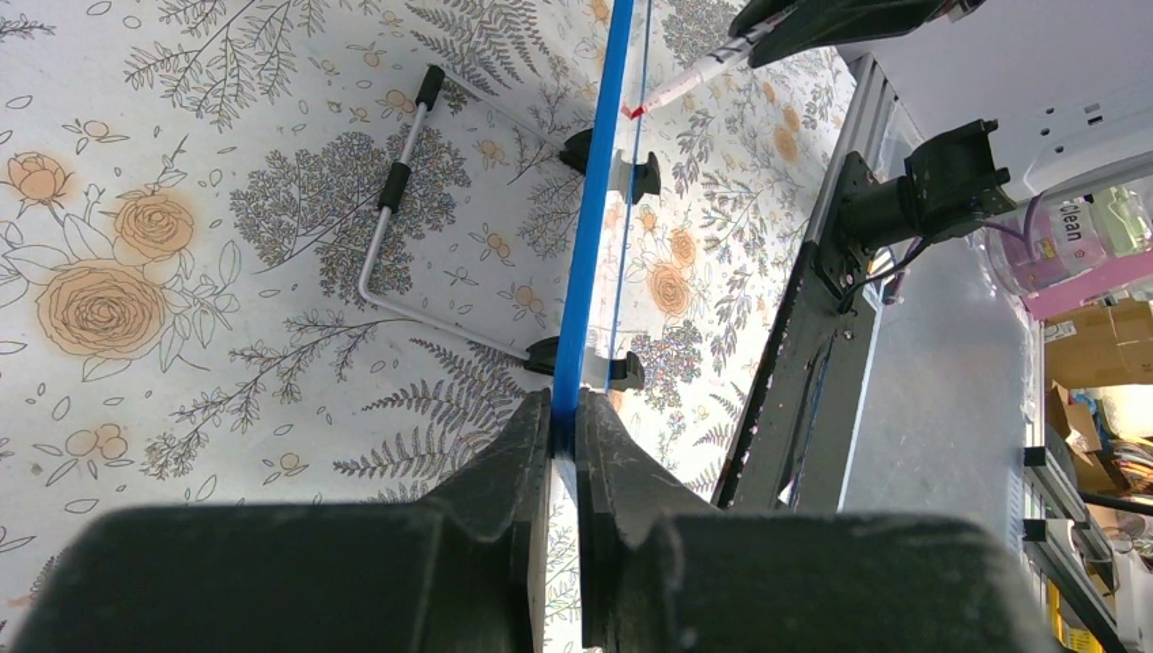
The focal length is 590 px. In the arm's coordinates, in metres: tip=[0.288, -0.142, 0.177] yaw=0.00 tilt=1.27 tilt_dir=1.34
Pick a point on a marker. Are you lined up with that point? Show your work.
Marker: at (734, 51)
Going straight down, the gripper lands at: (371, 461)
Gap right in the image ≈ 0.090 m
Gap up in the image ≈ 0.171 m
Image right, in the arm's axes = (cos(yaw), sin(yaw)) = (cos(0.00), sin(0.00)) = (1.000, 0.000)
Image up, in the arm's axes = (-sin(yaw), cos(yaw)) = (0.000, 1.000)
Move = gap right · image right + gap up · image up = 0.090 · (1.000, 0.000) + 0.171 · (0.000, 1.000) = (0.090, 0.171) m
Target = tip + move = (0.288, -0.142) + (0.090, 0.171) = (0.378, 0.029) m
Length of the move = √(0.090² + 0.171²) = 0.193 m
Lined up (within 0.02 m)? 0.193 ≥ 0.02, so no
